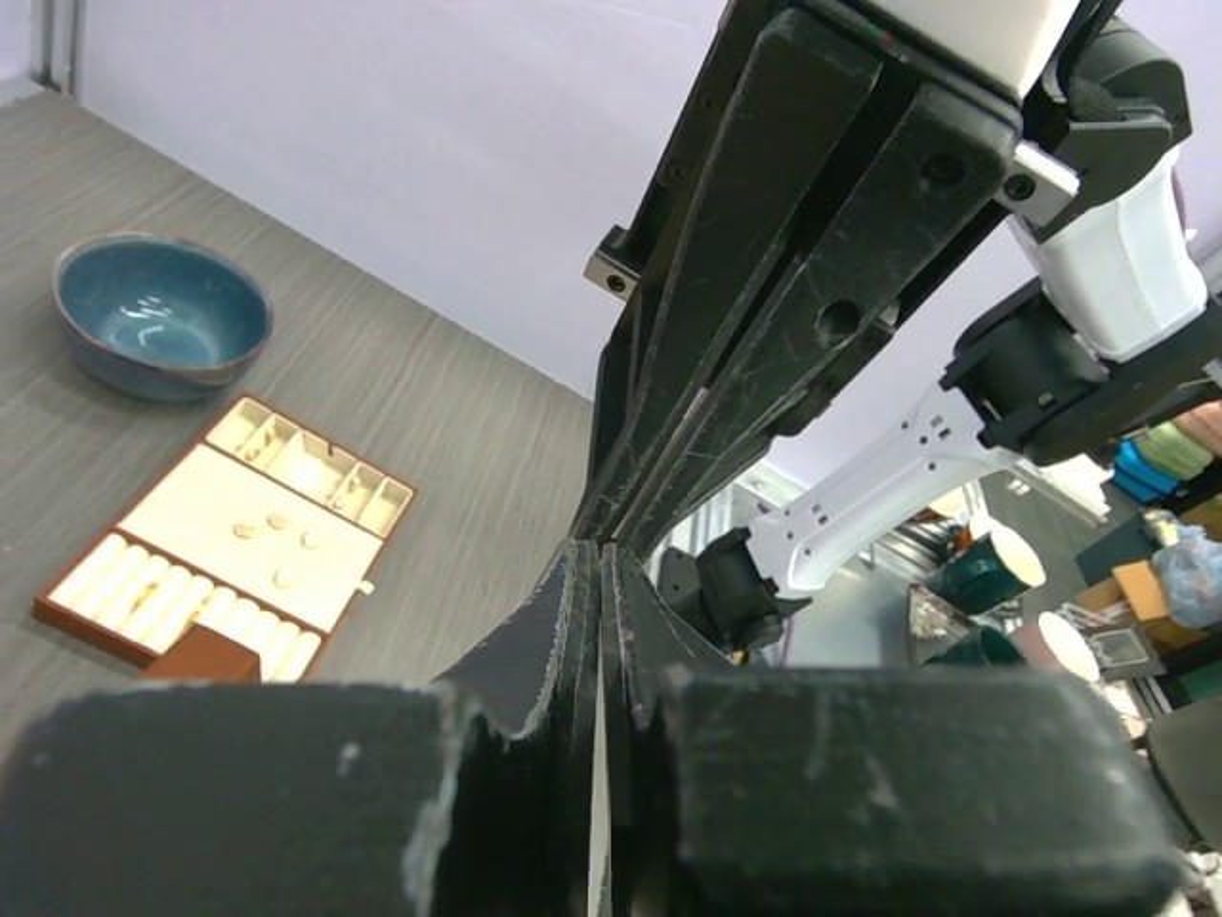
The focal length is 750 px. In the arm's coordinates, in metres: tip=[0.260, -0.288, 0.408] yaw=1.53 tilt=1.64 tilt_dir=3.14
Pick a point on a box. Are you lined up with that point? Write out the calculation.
Box: pixel (252, 543)
Spot straight below the gripper: below the picture
Offset right in the picture ~ -0.073 m
Offset up in the picture ~ 0.229 m
Picture right, in the arm's axes = (cos(yaw), sin(yaw)) = (cos(1.53), sin(1.53)) = (0.041, 0.999)
Picture up, in the arm's axes = (-sin(yaw), cos(yaw)) = (-0.999, 0.041)
Move = offset right * picture right + offset up * picture up = -0.073 * (0.041, 0.999) + 0.229 * (-0.999, 0.041) = (-0.232, -0.064) m
Goal = tip + move = (0.260, -0.288) + (-0.232, -0.064) = (0.028, -0.352) m
Length of the move = sqrt((-0.232)**2 + (-0.064)**2) = 0.241 m
Lined up (within 0.02 m)? 0.241 >= 0.02, so no
